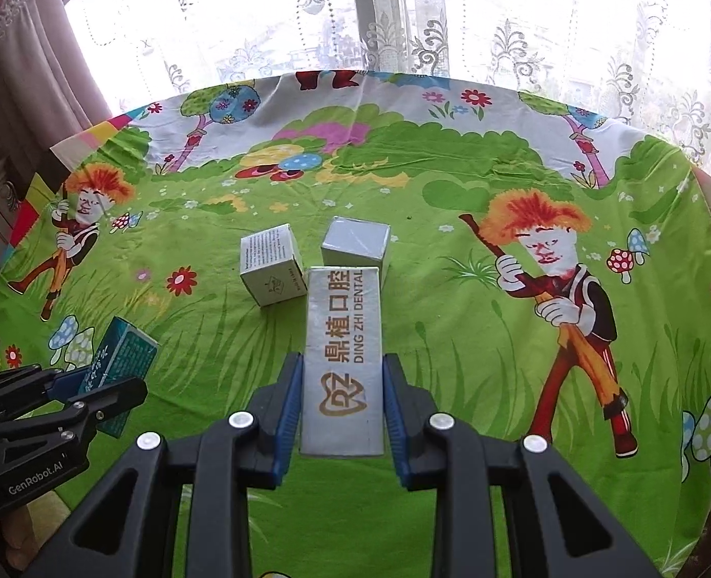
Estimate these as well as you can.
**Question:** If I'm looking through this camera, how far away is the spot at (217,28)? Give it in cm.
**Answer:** 39.4 cm.

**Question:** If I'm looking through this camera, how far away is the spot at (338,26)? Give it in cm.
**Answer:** 40.1 cm.

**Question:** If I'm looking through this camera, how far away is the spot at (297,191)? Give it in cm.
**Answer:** 32.7 cm.

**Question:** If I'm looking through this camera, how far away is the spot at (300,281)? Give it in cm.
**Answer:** 22.6 cm.

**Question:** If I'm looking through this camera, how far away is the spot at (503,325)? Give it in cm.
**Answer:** 20.8 cm.

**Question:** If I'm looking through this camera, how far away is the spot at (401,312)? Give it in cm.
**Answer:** 22.4 cm.

